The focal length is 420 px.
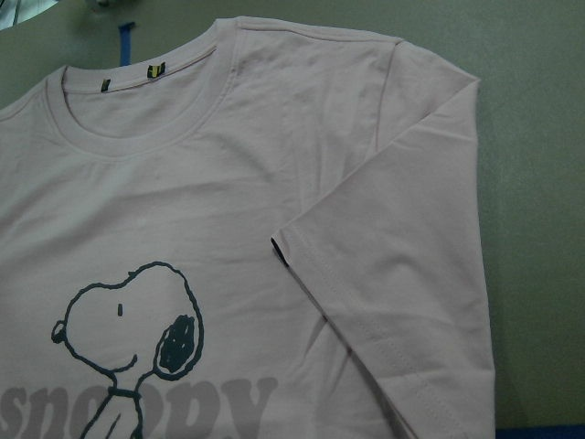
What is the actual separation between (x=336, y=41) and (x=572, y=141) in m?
0.169

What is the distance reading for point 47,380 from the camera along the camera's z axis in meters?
0.297

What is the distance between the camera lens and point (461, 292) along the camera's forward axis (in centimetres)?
23.4

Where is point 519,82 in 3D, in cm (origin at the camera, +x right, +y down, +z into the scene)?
(14.0, -8.4, 26.1)

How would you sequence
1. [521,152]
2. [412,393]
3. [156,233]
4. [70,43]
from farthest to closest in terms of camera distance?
[70,43], [156,233], [521,152], [412,393]

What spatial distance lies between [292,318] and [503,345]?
117 millimetres

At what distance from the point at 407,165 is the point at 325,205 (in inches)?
2.24

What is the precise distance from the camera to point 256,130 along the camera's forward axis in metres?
0.307

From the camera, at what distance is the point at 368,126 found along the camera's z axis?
28.2cm

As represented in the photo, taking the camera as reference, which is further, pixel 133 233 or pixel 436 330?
pixel 133 233

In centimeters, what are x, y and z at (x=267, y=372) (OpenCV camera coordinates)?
(-1.6, 9.3, 25.3)

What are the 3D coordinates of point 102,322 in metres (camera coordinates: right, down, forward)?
(-0.134, 0.073, 0.298)

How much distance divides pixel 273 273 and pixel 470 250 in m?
0.119

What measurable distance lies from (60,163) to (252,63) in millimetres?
183

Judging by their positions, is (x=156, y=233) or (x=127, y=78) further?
(x=127, y=78)

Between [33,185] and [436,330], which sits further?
[33,185]

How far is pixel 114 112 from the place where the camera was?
35.6 centimetres

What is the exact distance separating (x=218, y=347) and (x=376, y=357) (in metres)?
0.098

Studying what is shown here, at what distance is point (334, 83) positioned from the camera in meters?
0.300

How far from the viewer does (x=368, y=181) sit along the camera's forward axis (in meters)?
0.270

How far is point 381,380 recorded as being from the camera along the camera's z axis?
0.231 metres

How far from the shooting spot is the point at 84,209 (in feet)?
1.094

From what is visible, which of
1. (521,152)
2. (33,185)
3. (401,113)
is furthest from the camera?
(33,185)
